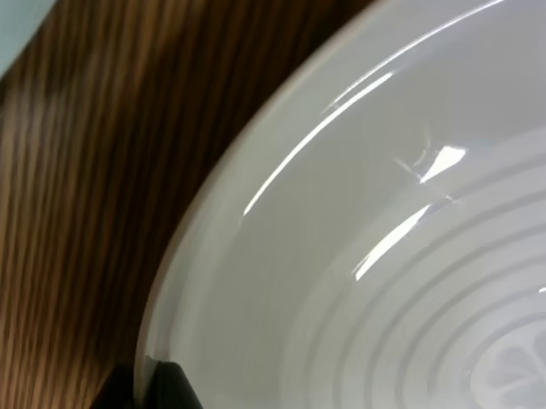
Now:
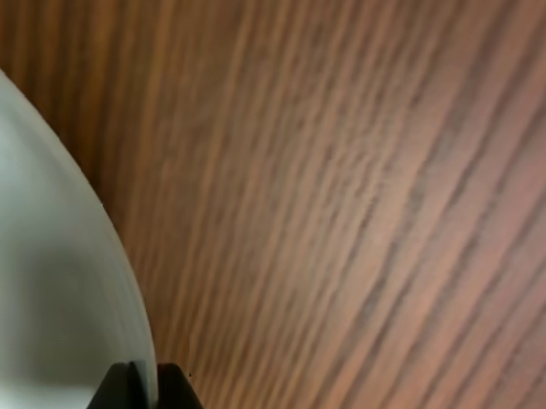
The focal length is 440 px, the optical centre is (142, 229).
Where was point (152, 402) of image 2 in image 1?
on the gripper
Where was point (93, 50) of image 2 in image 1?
moved
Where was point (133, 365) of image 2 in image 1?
on the gripper
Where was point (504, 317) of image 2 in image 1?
out of view
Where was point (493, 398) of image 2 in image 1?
out of view
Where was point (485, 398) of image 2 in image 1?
out of view
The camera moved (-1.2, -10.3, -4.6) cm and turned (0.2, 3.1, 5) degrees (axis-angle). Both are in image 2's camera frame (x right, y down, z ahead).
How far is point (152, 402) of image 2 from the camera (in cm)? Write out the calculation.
Match in image 1: it moves with the camera, so can't triangulate
Depth ≈ 8.9 cm
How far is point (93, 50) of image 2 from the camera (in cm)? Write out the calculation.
Match in image 1: it moved, so can't triangulate
Depth ≈ 7.6 cm
